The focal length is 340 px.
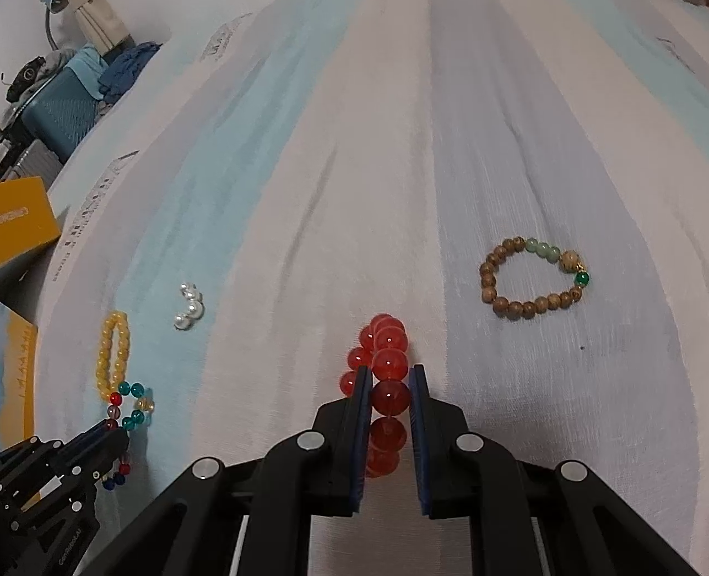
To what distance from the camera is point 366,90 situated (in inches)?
13.02

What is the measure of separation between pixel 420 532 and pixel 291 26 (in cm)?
81.6

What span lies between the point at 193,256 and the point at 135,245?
10.5cm

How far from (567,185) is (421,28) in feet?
1.310

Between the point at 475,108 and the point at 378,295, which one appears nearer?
the point at 378,295

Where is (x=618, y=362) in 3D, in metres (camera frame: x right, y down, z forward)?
(0.136, 0.039, 0.134)

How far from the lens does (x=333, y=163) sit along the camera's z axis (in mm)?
269

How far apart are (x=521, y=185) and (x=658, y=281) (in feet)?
0.378

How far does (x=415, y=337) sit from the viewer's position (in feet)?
0.572

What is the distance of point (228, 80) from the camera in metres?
0.486

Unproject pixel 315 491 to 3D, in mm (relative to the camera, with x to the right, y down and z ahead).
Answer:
(-10, 44, 64)

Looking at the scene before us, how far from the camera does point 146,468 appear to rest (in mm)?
177

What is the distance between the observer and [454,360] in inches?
6.40

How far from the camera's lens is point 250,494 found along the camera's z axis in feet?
0.207

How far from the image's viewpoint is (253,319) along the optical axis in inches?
8.18

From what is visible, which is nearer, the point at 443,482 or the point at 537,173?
the point at 443,482

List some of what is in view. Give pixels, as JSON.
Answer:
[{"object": "orange box", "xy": [7, 224]}, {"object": "red bracelet", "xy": [384, 352]}]

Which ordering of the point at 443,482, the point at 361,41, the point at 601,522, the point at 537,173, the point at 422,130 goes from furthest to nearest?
the point at 361,41
the point at 422,130
the point at 537,173
the point at 443,482
the point at 601,522
